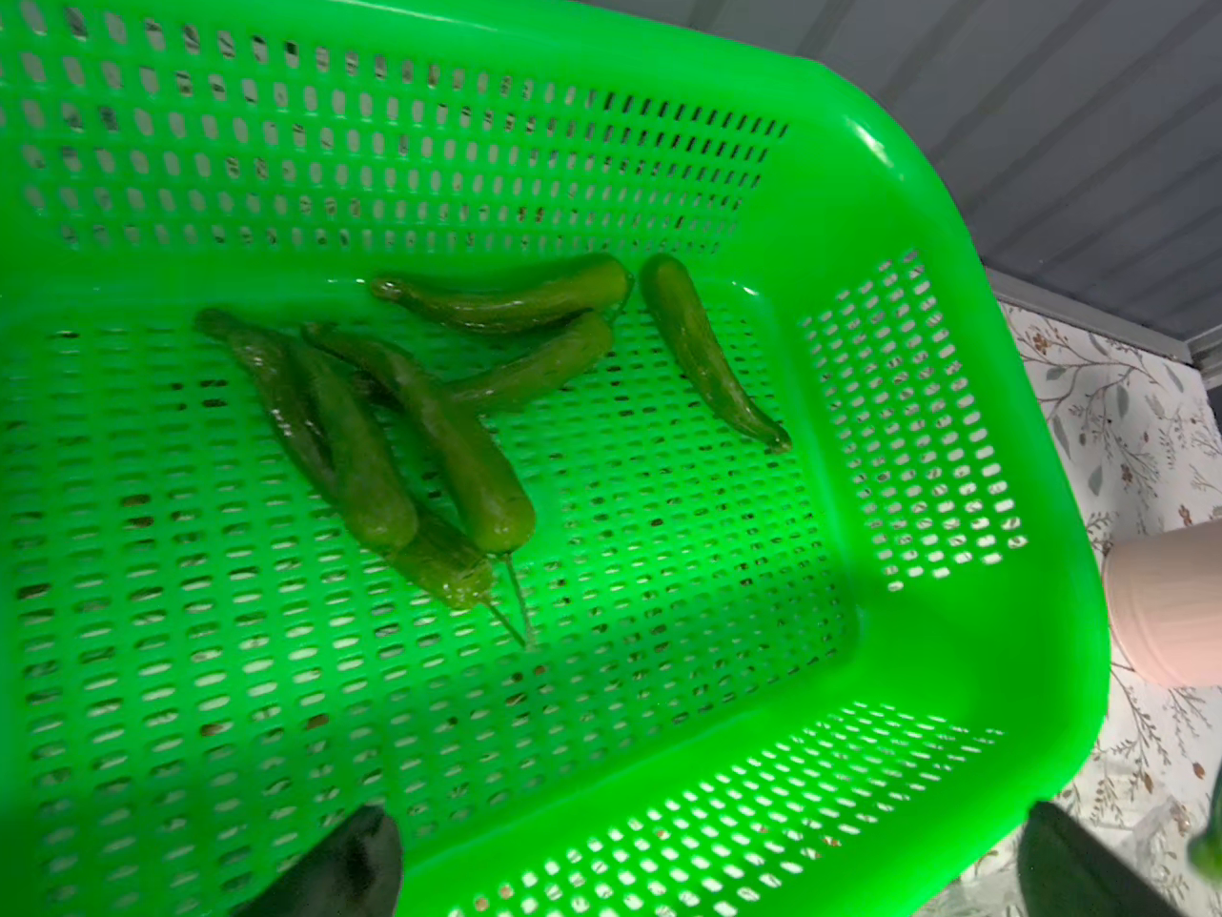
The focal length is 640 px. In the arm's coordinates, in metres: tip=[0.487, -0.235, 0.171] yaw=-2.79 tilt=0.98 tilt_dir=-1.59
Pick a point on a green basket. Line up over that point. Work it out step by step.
Green basket: at (128, 117)
Where the gripper would land: (491, 803)
Gap right in the image ~ -0.128 m
Gap up in the image ~ 0.158 m
Image right, in the arm's axes = (cos(yaw), sin(yaw)) = (cos(-2.79), sin(-2.79)) = (-0.939, -0.344)
Image up, in the arm's axes = (-sin(yaw), cos(yaw)) = (0.344, -0.939)
Move = gap right * image right + gap up * image up = -0.128 * (-0.939, -0.344) + 0.158 * (0.344, -0.939) = (0.175, -0.104) m
Goal = tip + move = (0.487, -0.235) + (0.175, -0.104) = (0.662, -0.339) m
Distance to move = sqrt(0.175**2 + (-0.104)**2) = 0.204 m
Lined up before moving (within 0.02 m)? 0.204 >= 0.02, so no
